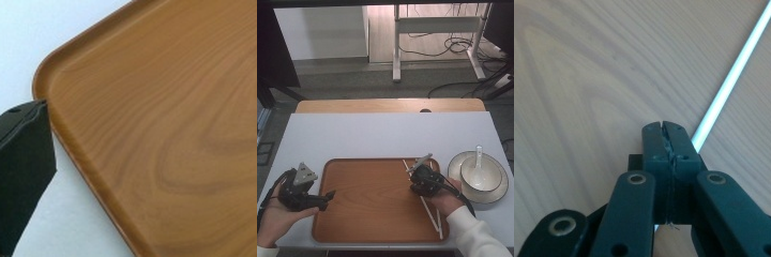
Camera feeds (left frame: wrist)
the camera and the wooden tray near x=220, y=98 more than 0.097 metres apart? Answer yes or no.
Yes.

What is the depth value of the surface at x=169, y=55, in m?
~0.233 metres.

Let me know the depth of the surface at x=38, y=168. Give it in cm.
~9.7 centimetres.

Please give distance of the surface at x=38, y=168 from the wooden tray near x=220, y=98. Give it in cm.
~14.9 centimetres.

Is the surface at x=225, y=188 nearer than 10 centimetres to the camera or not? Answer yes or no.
No.

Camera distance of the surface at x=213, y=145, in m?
~0.199 metres.

